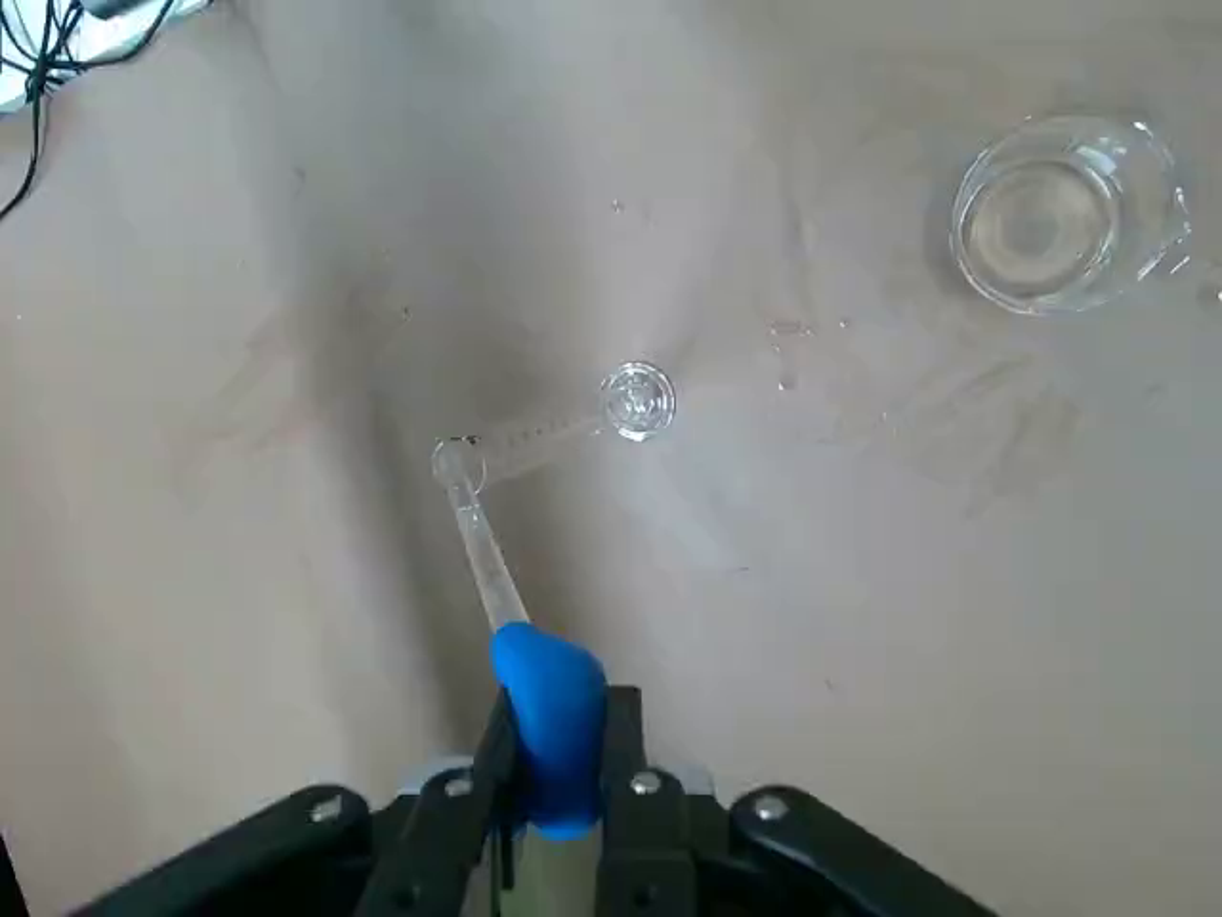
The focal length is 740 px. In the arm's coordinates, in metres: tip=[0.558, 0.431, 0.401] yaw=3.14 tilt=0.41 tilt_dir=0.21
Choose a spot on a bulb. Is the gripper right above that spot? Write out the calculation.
Bulb: at (550, 709)
Spot straight below the gripper: (826, 433)
Offset right in the picture ≈ 0.006 m, after correcting for the viewing angle (in raw pixels, the point is left of the landing spot)
Offset up in the picture ≈ 0.015 m, after correcting for the viewing angle (in raw pixels, the point is below the landing spot)
Picture right, in the arm's axes = (cos(yaw), sin(yaw)) = (cos(3.14), sin(3.14)) = (-1.000, 0.002)
Picture up, in the arm's axes = (-sin(yaw), cos(yaw)) = (-0.002, -1.000)
Move = offset right × picture right + offset up × picture up = 0.006 × (-1.000, 0.002) + 0.015 × (-0.002, -1.000) = (-0.006, -0.015) m
New position = tip + move = (0.558, 0.431) + (-0.006, -0.015) = (0.552, 0.416) m
Distance to move = √((-0.006)² + (-0.015)²) = 0.016 m
Lined up (within 0.02 m)? 0.016 < 0.02, so yes
